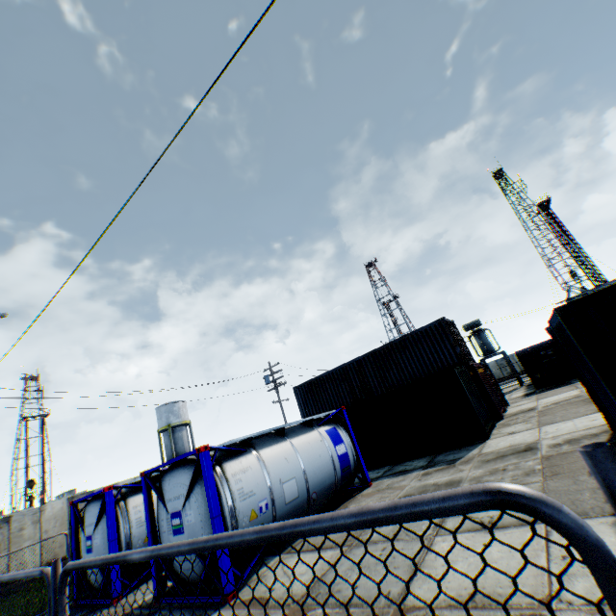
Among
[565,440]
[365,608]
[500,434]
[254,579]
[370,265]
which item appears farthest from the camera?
[370,265]

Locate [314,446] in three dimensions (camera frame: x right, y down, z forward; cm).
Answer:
(21, 467, 1042)

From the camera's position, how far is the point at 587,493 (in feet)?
17.8

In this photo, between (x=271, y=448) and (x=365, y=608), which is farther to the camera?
(x=271, y=448)

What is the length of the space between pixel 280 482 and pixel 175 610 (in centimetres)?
331

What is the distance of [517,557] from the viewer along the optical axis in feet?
14.3

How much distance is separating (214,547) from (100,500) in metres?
12.1

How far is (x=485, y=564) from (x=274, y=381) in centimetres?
2897

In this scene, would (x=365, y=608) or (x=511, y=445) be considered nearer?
(x=365, y=608)

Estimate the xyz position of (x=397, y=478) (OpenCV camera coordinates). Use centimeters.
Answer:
(328, 623, 1123)

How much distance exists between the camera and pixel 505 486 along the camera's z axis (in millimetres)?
869

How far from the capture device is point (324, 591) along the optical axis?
5.30 meters

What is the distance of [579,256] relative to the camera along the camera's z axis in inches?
1991

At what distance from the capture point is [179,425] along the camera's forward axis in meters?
42.9

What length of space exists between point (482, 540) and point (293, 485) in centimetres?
517

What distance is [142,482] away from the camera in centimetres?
855

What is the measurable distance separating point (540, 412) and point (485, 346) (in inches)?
759

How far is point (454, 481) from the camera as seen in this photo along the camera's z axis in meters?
8.62

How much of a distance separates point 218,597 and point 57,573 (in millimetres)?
5495

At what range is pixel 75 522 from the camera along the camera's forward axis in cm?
1089

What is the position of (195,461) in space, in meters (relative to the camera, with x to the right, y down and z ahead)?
(-2.81, 3.85, 7.73)

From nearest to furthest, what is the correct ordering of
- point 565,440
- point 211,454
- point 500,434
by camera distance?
point 211,454, point 565,440, point 500,434

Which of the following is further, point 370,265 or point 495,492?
point 370,265
